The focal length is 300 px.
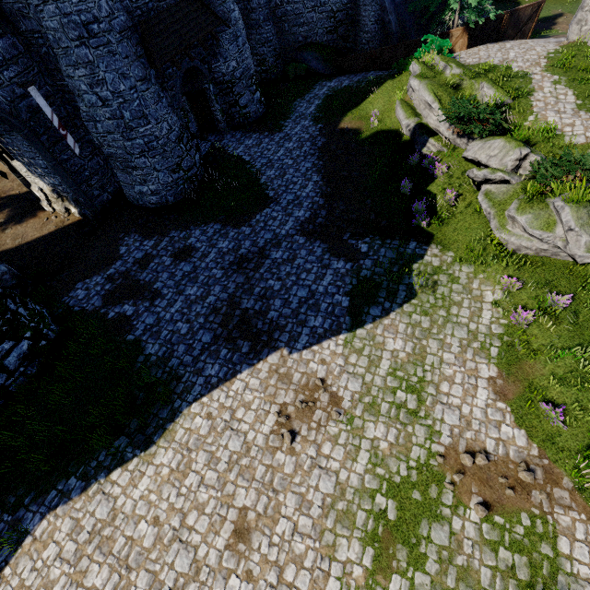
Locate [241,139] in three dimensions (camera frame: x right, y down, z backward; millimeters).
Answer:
(-3400, -9964, -18922)

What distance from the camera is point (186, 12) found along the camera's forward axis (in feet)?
46.8

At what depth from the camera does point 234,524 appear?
7512 millimetres

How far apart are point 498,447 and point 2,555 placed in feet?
44.4

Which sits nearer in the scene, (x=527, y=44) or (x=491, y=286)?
(x=491, y=286)

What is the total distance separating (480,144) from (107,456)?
57.3 ft

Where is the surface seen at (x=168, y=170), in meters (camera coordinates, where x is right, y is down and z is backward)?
(-6.46, -6.36, -15.03)

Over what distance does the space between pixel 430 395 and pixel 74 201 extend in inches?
746

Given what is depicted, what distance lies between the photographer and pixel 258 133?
62.6 ft

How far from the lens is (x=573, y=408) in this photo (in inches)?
308

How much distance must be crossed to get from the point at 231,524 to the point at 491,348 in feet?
29.5

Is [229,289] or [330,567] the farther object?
[229,289]

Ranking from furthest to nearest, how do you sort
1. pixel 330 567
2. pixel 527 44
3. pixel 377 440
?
1. pixel 527 44
2. pixel 377 440
3. pixel 330 567

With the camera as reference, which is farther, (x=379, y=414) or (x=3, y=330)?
(x=3, y=330)

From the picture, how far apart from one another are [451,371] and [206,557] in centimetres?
824

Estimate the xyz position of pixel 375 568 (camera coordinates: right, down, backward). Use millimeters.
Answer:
(1849, 6265, -6762)

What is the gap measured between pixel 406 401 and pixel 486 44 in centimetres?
2416

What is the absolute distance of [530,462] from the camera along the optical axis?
7523mm

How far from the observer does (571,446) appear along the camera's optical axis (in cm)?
752

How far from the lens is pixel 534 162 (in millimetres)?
10891

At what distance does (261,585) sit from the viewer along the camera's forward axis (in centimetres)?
682

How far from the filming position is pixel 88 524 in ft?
26.2

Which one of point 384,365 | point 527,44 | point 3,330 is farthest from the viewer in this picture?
point 527,44
